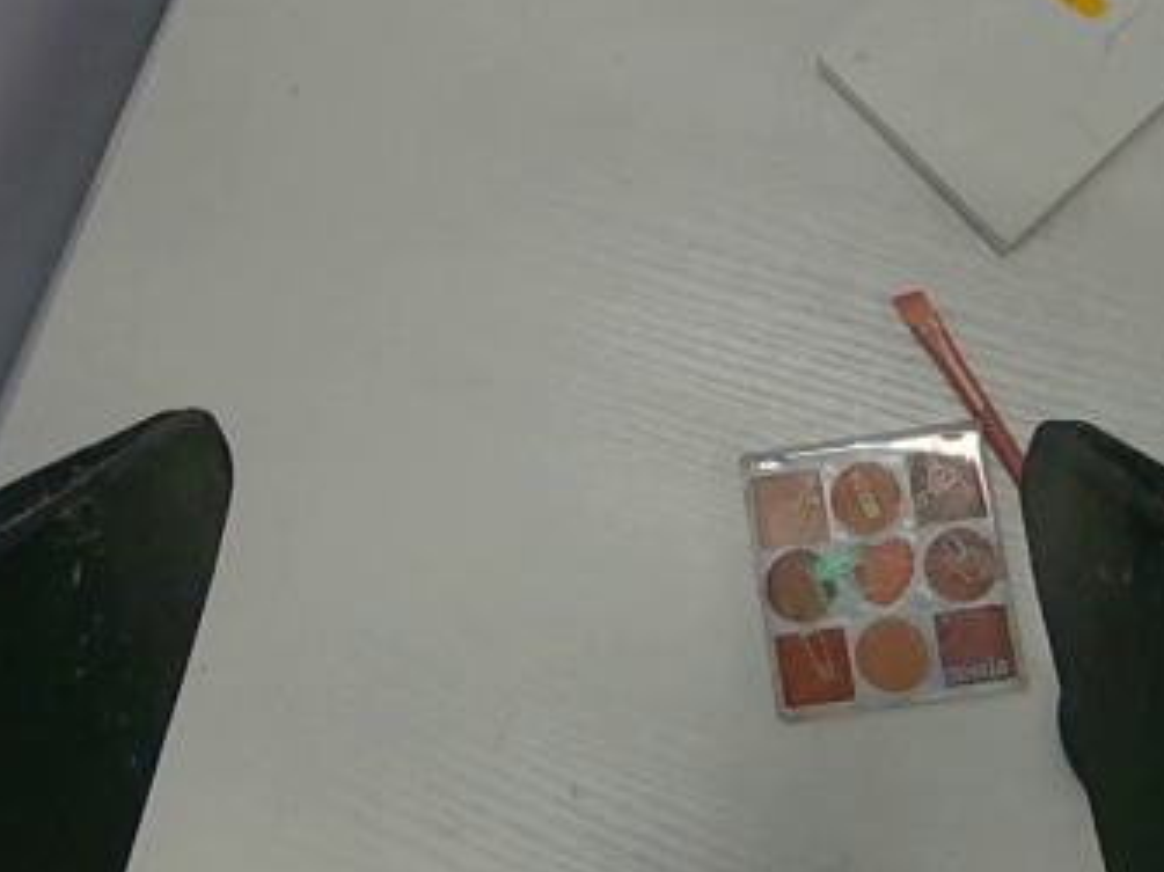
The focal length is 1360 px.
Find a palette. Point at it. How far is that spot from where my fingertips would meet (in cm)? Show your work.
Where the fingertips would meet: at (624, 444), depth: about 14.9 cm
Palette: at (884, 588), depth: about 35.3 cm
Forward = object depth - fingertip depth = 35.3 - 14.9 = 20.4 cm
Right of the fingertips: about 6.0 cm
Down from the fingertips: about 6.1 cm
Total distance = sqrt(forward^2 + right^2 + down^2) = sqrt(20.4^2 + 6.0^2 + 6.1^2) = 22.1 cm
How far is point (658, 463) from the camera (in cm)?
37.5
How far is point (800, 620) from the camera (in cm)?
35.6
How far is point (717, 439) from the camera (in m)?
0.37
